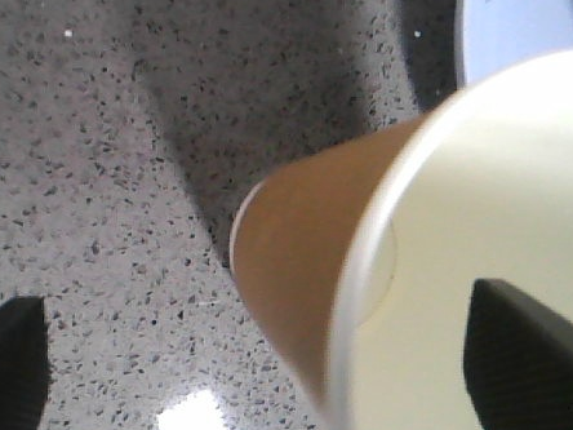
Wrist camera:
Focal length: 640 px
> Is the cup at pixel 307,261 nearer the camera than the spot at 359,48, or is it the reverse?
the cup at pixel 307,261
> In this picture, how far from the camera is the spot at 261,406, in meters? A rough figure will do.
0.21 meters
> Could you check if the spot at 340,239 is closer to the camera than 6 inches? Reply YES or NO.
YES
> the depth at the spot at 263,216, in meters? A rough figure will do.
0.16 meters
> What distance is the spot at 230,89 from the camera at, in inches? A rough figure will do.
8 inches
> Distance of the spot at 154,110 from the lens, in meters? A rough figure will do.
0.20 meters
